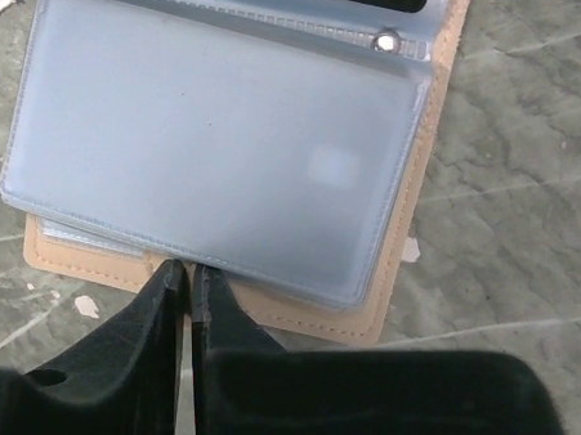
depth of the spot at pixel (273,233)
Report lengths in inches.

Estimated at 5.5 in.

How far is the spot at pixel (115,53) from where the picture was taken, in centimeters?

Approximately 13.0 cm.

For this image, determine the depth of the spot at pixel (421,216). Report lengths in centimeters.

That's 15.4 cm.

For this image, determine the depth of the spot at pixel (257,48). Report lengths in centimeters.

13.1 cm or so.

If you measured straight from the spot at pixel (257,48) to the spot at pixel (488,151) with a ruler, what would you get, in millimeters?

Close to 64 mm.

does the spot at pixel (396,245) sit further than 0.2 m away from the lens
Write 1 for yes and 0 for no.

0

